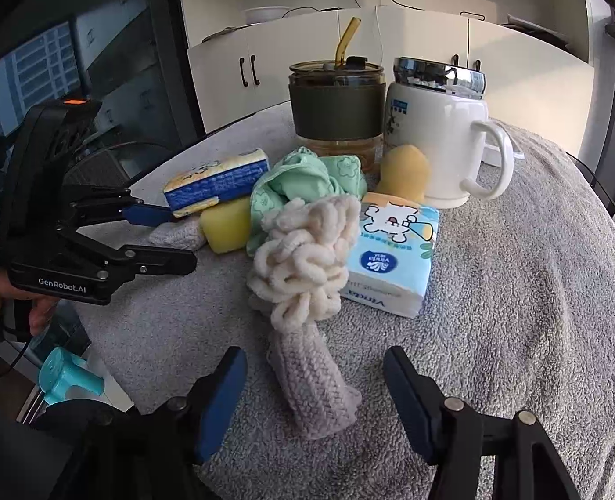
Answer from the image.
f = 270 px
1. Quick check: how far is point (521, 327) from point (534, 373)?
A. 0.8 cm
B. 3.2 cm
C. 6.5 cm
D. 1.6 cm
B
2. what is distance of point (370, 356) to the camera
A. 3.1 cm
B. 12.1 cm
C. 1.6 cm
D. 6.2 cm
B
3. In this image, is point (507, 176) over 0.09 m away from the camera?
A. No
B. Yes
B
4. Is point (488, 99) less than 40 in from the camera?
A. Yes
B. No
A
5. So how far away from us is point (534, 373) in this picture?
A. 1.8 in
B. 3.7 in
B
